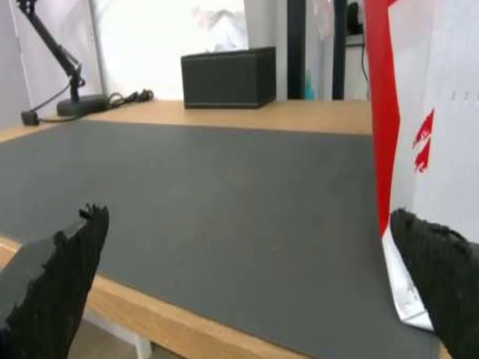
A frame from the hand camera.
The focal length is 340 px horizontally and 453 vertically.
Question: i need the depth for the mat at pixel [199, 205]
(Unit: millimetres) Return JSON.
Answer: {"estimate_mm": 395}

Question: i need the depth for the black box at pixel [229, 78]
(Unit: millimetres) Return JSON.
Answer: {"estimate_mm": 781}

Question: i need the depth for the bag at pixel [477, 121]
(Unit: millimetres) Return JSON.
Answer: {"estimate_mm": 170}

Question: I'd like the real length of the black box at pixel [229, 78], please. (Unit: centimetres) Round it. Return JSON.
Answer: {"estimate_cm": 23}

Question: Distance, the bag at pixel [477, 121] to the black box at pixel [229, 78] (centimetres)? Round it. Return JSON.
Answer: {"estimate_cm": 65}

